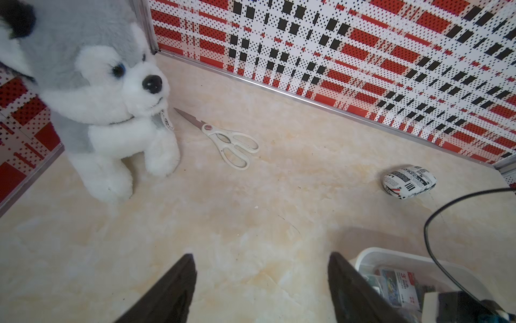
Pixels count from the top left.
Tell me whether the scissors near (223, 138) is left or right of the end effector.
Left.
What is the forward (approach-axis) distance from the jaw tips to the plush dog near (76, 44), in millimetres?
About 98 mm.
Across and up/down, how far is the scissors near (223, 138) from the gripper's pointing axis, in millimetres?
78 mm left / 45 mm down.
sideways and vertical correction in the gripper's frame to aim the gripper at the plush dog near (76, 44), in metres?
0.141 m left / 0.099 m up.
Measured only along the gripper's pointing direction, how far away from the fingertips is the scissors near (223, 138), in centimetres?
About 29.2 cm.
